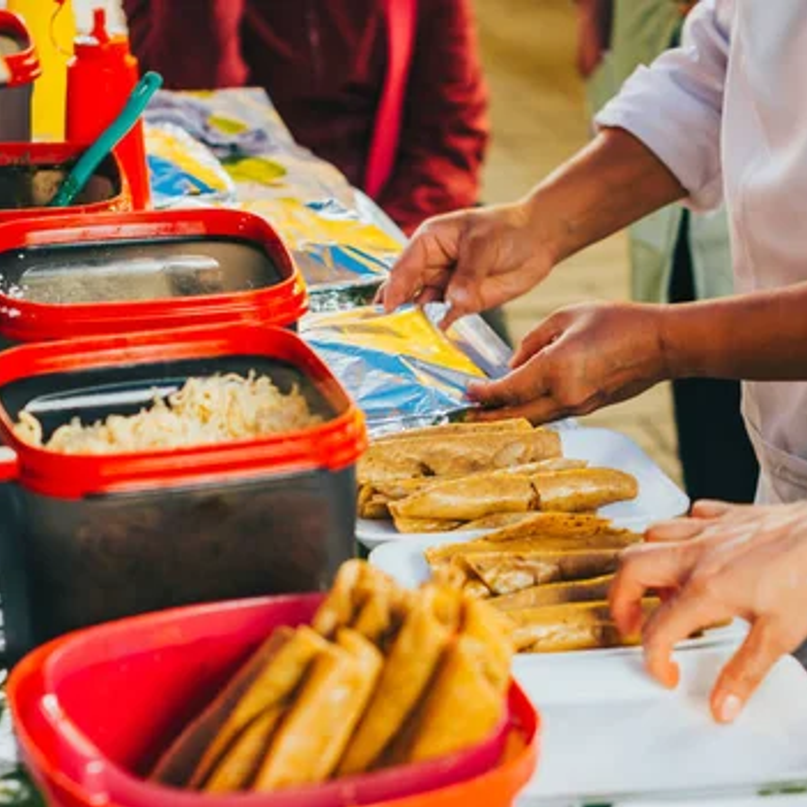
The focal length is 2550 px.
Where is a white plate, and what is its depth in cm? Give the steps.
Location: (417, 571)
Endpoints: (371, 552), (739, 635)
Span in pixels = sqrt((739 - 371)^2 + (635 - 552)^2) = 377 px
Physical span: about 21.6 cm
Depth = focal length * physical span / span in pixels = 2550 * 21.6 / 377 = 146.1 cm
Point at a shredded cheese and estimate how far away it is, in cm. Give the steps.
Location: (185, 419)
Endpoints: (21, 440), (306, 401)
Span in pixels = sqrt((306 - 21)^2 + (440 - 401)^2) = 288 px
Physical span: about 14.9 cm
Depth = focal length * physical span / span in pixels = 2550 * 14.9 / 288 = 131.9 cm
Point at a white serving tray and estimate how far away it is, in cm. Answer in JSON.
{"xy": [674, 727], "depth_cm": 130.6}
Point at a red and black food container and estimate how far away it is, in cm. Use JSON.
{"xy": [162, 495], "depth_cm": 124.3}
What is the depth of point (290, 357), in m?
1.385
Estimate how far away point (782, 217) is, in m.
1.688
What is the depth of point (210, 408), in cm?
132.8
